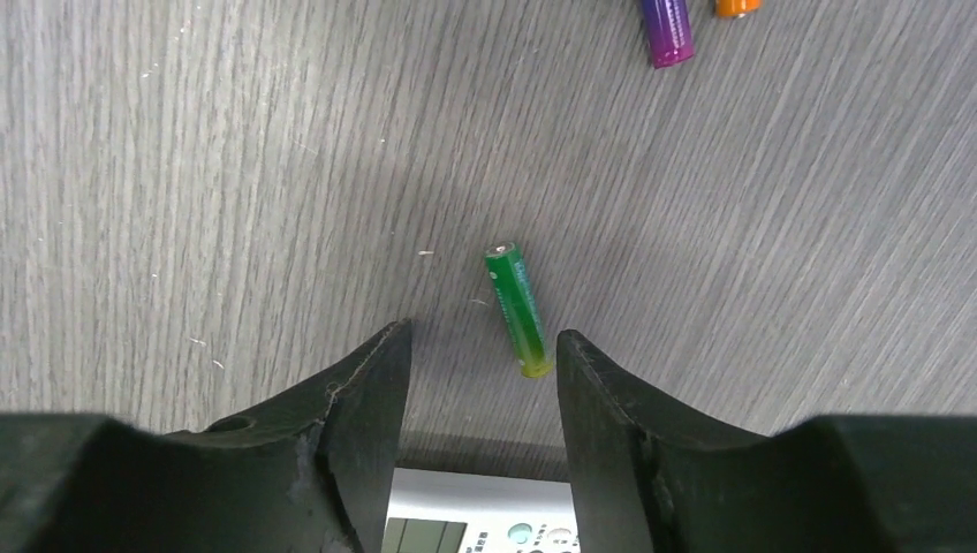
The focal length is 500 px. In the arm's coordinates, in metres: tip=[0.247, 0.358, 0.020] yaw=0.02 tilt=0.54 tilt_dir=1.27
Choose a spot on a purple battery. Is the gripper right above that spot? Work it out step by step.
Purple battery: at (669, 45)
Going straight down, the gripper lands at: (477, 325)
Gap right in the image ~ 0.047 m
Gap up in the image ~ 0.079 m
Image right, in the arm's axes = (cos(yaw), sin(yaw)) = (cos(0.02), sin(0.02)) = (1.000, 0.020)
Image up, in the arm's axes = (-sin(yaw), cos(yaw)) = (-0.020, 1.000)
Move = gap right * image right + gap up * image up = 0.047 * (1.000, 0.020) + 0.079 * (-0.020, 1.000) = (0.045, 0.080) m
Goal = tip + move = (0.247, 0.358) + (0.045, 0.080) = (0.292, 0.438) m
Distance to move = sqrt(0.045**2 + 0.080**2) = 0.092 m
Lined up (within 0.02 m)? 0.092 >= 0.02, so no
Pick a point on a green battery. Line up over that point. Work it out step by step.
Green battery: at (504, 258)
Going straight down, the gripper lands at: (477, 325)
Gap right in the image ~ 0.006 m
Gap up in the image ~ 0.024 m
Image right, in the arm's axes = (cos(yaw), sin(yaw)) = (cos(0.02), sin(0.02)) = (1.000, 0.020)
Image up, in the arm's axes = (-sin(yaw), cos(yaw)) = (-0.020, 1.000)
Move = gap right * image right + gap up * image up = 0.006 * (1.000, 0.020) + 0.024 * (-0.020, 1.000) = (0.006, 0.024) m
Goal = tip + move = (0.247, 0.358) + (0.006, 0.024) = (0.253, 0.382) m
Distance to move = sqrt(0.006**2 + 0.024**2) = 0.025 m
Lined up before the move (within 0.02 m)? 0.025 >= 0.02, so no
